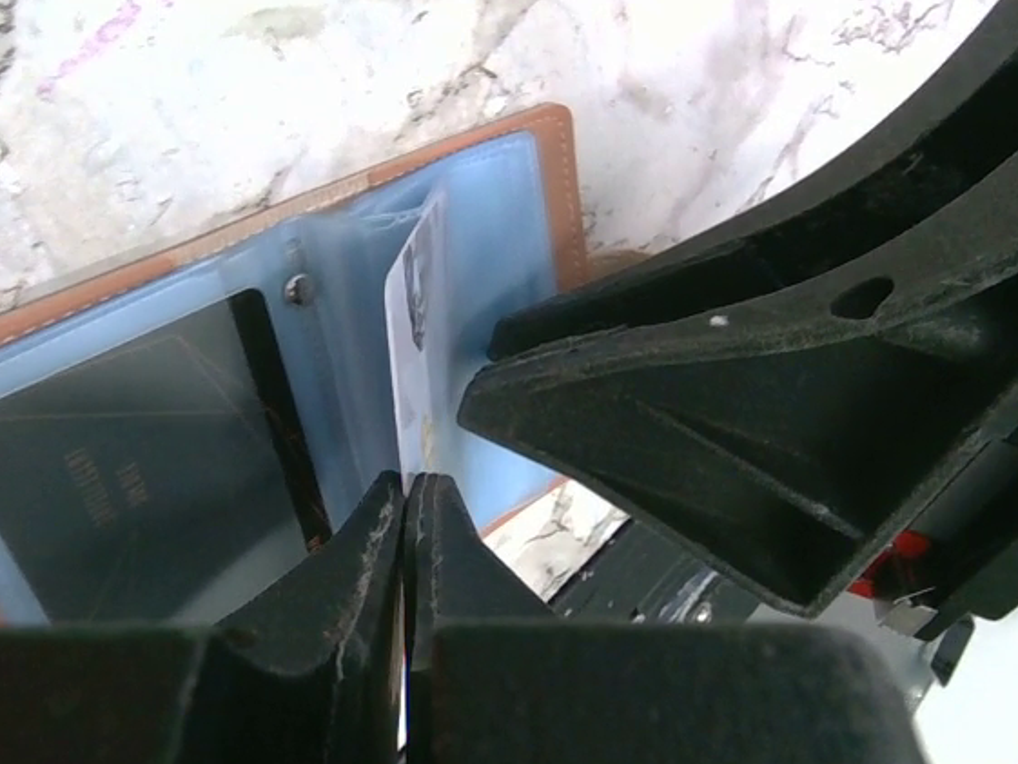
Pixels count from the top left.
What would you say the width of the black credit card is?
approximately 54 mm

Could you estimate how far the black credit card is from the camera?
approximately 135 mm

